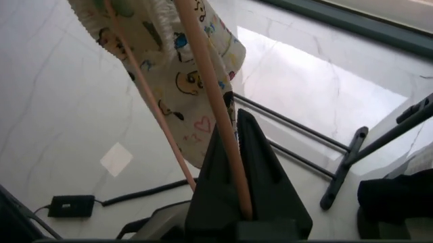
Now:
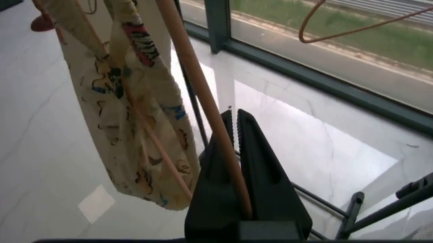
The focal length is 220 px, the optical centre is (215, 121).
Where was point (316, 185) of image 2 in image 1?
[319, 124]
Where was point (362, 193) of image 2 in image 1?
[366, 128]
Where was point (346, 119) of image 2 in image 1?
[355, 54]
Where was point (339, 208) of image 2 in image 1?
[342, 144]
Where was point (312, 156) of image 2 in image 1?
[317, 95]
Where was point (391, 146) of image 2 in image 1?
[402, 78]
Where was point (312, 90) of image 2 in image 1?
[318, 26]
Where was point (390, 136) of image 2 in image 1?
[402, 68]
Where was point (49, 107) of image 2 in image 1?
[51, 68]
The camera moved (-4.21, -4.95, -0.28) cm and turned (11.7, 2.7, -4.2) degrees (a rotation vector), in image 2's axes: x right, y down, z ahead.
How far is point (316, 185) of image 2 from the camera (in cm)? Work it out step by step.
In image 1: (319, 124)
Lens distortion: small
Without the rotation = (319, 124) rotated by (-11.7, -2.7, 4.2) degrees = (307, 177)
Shift in x = 307 - 316 = -9 px, too small to triangulate
Estimated depth ≈ 104.2 cm
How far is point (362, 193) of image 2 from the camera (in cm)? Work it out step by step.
In image 1: (366, 128)
Lens distortion: small
Without the rotation = (366, 128) rotated by (-11.7, -2.7, 4.2) degrees = (353, 184)
Shift in x = 353 - 362 = -9 px, too small to triangulate
Estimated depth ≈ 99.6 cm
